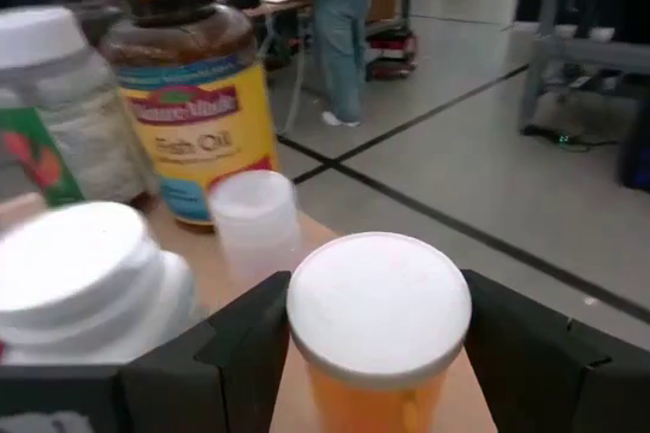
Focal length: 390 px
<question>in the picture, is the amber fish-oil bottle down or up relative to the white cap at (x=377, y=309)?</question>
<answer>Up</answer>
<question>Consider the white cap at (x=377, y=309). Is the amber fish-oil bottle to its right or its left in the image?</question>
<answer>Left</answer>
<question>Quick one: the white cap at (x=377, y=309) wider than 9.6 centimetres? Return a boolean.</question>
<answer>False</answer>
